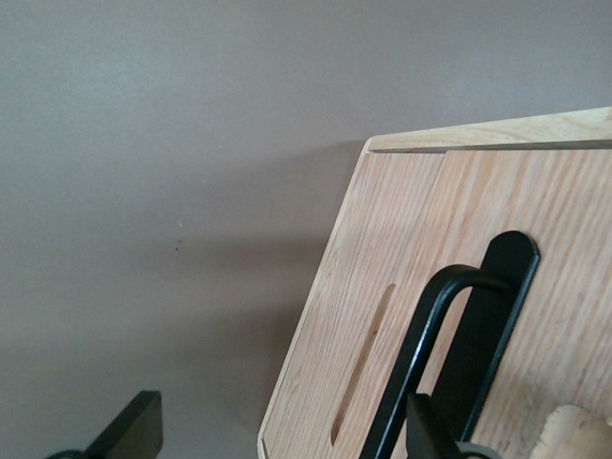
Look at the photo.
camera-nearest of the handle at (438, 380) and pixel (0, 433) - The handle at (438, 380)
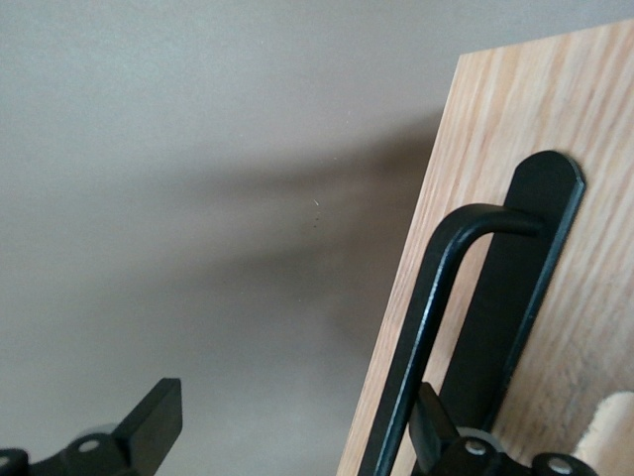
camera-nearest of the handle at (436, 288) and pixel (186, 318) - The handle at (436, 288)
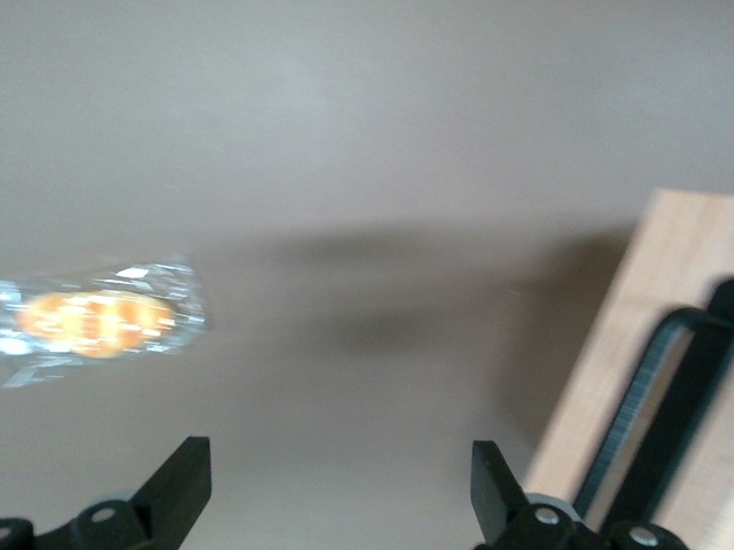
camera-nearest of pixel (447, 414) and the pastry at (99, 322) - The pastry at (99, 322)
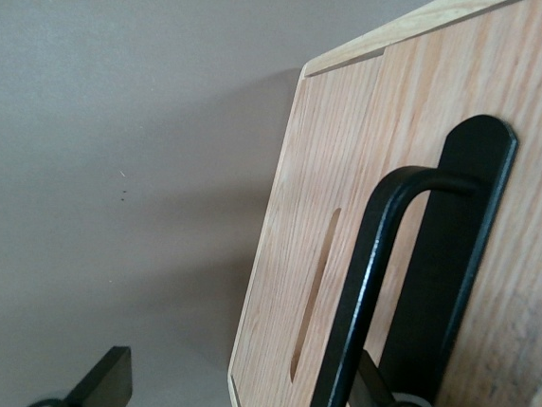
camera-nearest of pixel (388, 86) and pixel (495, 85) - Pixel (495, 85)
